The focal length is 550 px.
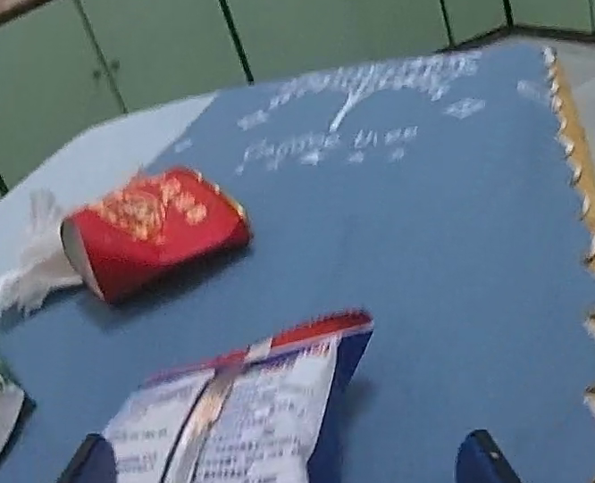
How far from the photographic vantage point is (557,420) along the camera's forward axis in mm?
150

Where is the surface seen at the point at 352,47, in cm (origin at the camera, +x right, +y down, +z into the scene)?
(20.6, -73.1, 197.0)

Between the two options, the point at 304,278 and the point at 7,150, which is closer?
the point at 304,278

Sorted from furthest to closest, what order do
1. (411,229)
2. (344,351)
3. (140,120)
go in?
(140,120), (411,229), (344,351)

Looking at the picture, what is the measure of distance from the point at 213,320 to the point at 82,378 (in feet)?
0.222

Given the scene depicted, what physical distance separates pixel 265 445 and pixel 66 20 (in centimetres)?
164.0

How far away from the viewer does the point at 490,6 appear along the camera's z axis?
2275mm

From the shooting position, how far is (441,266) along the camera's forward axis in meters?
0.229

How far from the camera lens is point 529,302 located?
0.196m

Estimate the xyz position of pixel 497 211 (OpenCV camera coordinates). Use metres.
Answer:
(0.096, -0.016, 0.253)

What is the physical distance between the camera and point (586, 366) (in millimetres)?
165

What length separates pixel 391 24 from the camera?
2.023m

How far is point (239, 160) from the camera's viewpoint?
0.399m

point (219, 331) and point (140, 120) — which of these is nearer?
point (219, 331)

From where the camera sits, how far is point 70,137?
1.564 meters

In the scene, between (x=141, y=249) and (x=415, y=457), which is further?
(x=141, y=249)

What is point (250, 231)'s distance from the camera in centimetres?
27.5

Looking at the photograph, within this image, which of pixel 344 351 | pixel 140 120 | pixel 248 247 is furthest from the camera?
pixel 140 120

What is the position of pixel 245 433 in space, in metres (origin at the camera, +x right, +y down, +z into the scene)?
(-0.013, 0.049, 0.135)

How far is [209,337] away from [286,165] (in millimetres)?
164

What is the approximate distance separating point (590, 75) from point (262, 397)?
6.627ft

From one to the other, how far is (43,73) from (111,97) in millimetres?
231

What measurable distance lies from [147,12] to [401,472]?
1.690 meters
